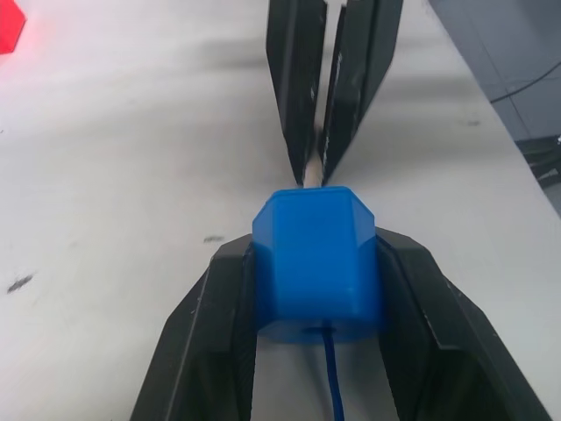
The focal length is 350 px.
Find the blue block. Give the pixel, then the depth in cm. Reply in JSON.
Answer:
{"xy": [316, 267], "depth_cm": 7.3}

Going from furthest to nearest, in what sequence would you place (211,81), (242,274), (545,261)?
(211,81), (545,261), (242,274)

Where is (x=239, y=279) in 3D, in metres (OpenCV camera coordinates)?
(-0.008, 0.014, 0.070)

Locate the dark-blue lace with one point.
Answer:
(331,378)

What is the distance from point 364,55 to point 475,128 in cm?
5.8

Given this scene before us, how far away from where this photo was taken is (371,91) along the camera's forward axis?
0.315 ft

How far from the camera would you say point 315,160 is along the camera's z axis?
0.105 m

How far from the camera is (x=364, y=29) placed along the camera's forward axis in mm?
90

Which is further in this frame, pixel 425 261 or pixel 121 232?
pixel 121 232

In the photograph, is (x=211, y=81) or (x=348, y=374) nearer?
(x=348, y=374)

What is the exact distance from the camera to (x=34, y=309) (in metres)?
0.106

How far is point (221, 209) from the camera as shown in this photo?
113 millimetres

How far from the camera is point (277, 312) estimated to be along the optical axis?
7.1 cm

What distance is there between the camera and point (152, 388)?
0.181ft

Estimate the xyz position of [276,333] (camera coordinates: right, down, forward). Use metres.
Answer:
(-0.001, 0.029, 0.082)

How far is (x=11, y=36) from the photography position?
17.3 centimetres

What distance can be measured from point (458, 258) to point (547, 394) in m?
0.037

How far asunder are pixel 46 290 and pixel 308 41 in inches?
4.34

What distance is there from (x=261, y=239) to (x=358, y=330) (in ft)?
0.100
